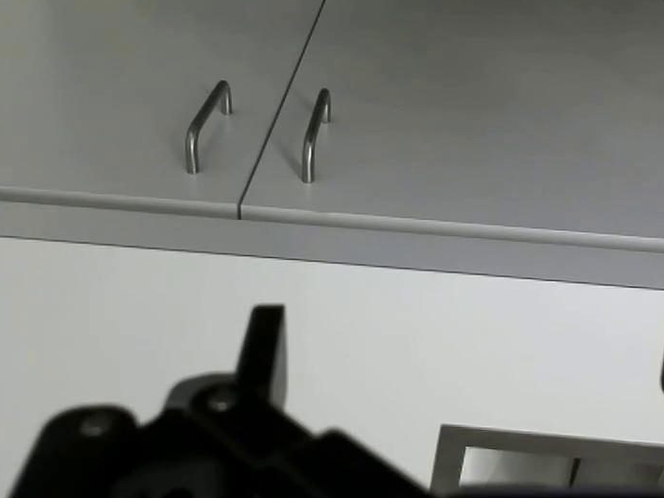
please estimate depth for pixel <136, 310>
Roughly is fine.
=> 43 centimetres.
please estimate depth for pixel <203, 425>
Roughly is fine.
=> 11 centimetres.
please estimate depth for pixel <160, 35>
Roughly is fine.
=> 69 centimetres.
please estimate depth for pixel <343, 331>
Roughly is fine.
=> 42 centimetres.
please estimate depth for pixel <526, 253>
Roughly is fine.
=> 41 centimetres.
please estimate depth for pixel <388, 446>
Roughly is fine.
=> 47 centimetres.
